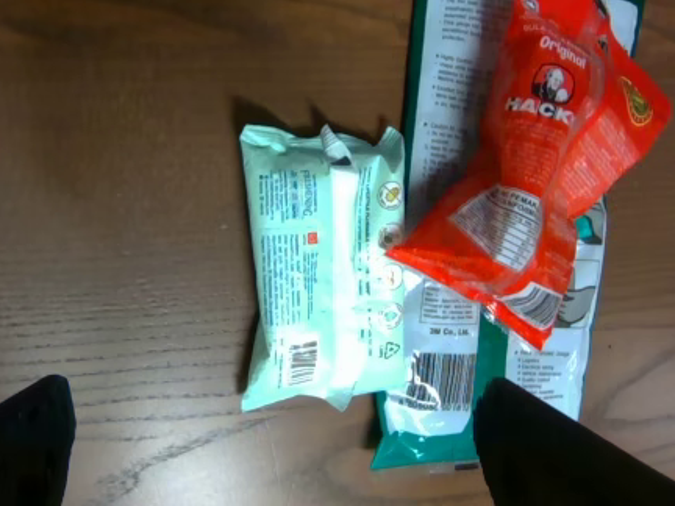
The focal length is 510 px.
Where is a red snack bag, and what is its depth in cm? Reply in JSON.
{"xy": [577, 108], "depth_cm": 21.2}
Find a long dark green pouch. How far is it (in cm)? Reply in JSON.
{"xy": [463, 352], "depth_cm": 26.4}
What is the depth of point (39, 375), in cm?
22.2
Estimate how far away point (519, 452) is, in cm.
7.9
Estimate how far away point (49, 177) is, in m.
0.214
